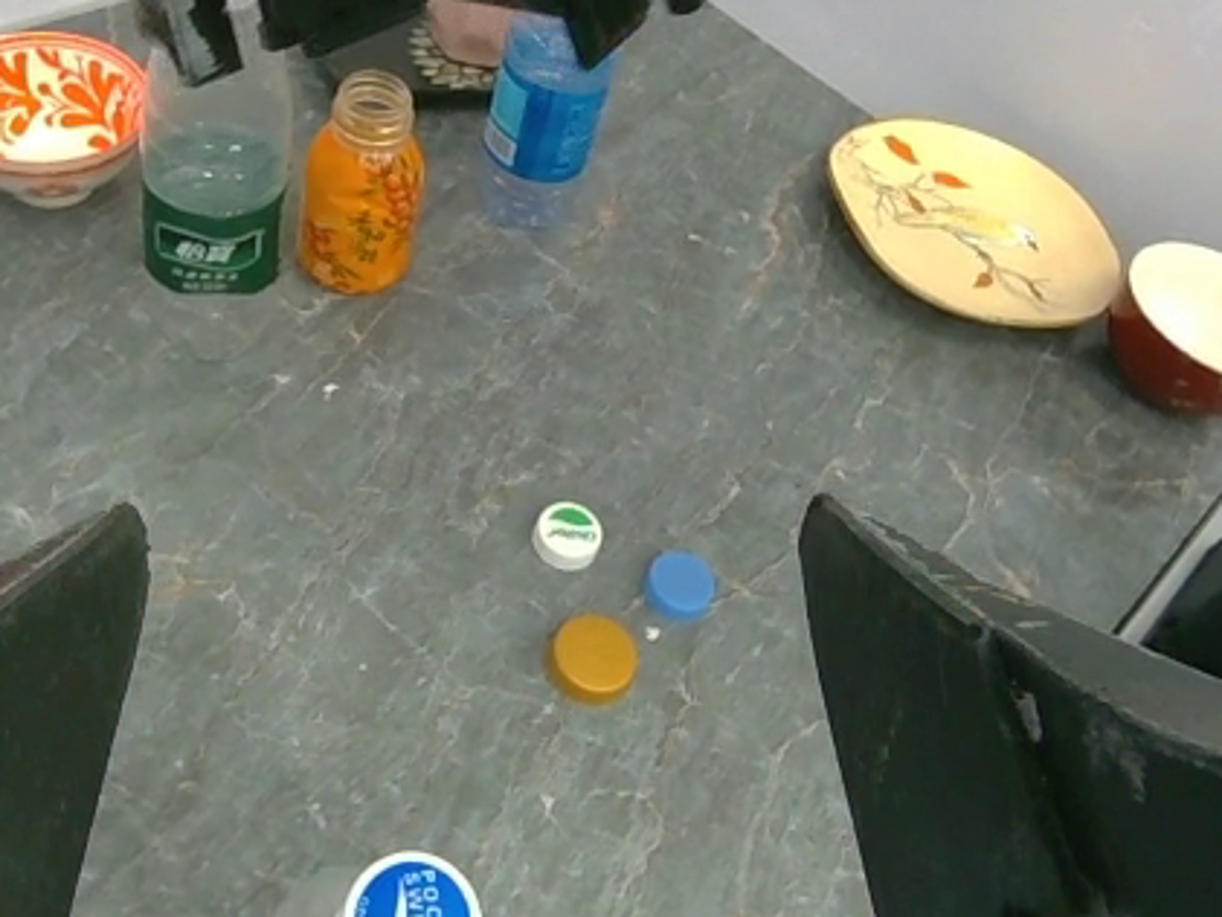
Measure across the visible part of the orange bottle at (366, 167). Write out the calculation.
True size: about 11.7 cm
Edge pixels: (352, 290), (377, 74)
Apparent size = sqrt((377 - 352)^2 + (290 - 74)^2) = 217 px
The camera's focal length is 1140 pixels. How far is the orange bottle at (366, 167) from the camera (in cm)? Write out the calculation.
Distance = focal length * true size / apparent size = 1140 * 11.7 / 217 = 61.5 cm
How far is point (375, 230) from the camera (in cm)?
59.9
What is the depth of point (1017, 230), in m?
0.78
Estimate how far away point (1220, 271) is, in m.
0.70
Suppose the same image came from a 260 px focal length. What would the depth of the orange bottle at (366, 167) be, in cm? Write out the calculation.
Distance = focal length * true size / apparent size = 260 * 11.7 / 217 = 14.0 cm
